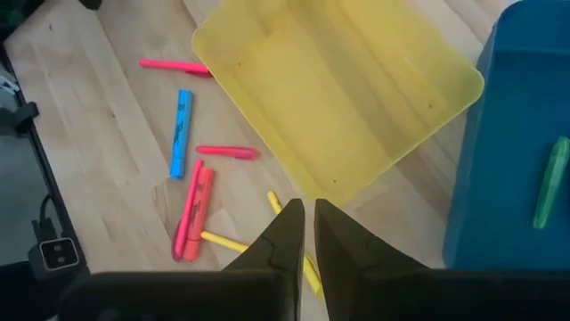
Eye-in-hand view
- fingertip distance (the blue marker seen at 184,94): 33 cm.
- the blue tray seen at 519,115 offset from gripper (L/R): Right by 23 cm.
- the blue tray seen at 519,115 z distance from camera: 29 cm.
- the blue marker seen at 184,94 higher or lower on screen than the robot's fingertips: Higher.
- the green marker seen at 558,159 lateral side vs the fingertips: Right.
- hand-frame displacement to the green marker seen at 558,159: Right by 25 cm, down by 4 cm, forward by 15 cm.
